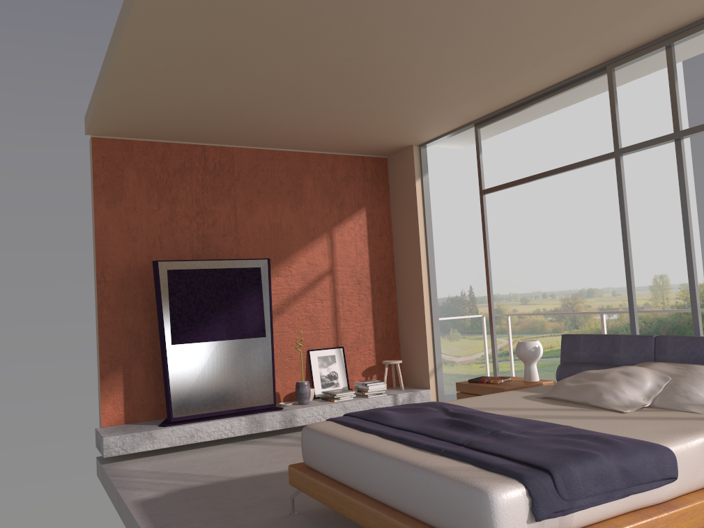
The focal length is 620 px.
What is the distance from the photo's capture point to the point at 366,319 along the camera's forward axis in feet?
24.6

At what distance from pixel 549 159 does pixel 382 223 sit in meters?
17.6

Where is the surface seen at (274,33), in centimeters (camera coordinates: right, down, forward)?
(-52, -155, 417)

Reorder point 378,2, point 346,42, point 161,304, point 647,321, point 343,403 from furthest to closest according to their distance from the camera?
point 647,321 → point 343,403 → point 161,304 → point 346,42 → point 378,2

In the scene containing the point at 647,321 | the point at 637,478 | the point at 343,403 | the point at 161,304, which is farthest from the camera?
the point at 647,321

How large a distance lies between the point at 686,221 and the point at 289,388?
4328 mm

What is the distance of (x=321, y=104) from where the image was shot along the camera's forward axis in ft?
18.7

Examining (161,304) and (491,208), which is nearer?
(161,304)

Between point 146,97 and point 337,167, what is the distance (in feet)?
9.12

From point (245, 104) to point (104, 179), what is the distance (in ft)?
5.75

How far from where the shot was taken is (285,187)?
7150 mm

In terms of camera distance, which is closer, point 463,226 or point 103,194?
point 103,194

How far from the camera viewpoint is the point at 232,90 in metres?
5.20

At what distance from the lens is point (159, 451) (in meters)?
6.04

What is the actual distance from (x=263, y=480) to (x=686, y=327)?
21.6 metres

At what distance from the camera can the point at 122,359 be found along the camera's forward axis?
6.14 metres

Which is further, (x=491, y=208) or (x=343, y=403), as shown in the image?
(x=491, y=208)

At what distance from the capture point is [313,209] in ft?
23.9

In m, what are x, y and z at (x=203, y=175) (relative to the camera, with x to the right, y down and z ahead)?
(-1.61, -0.96, 6.70)

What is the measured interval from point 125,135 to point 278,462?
357 cm

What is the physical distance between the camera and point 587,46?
4.72m

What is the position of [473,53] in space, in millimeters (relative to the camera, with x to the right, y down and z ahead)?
(928, -1609, 4718)

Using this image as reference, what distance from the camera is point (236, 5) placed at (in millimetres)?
3762
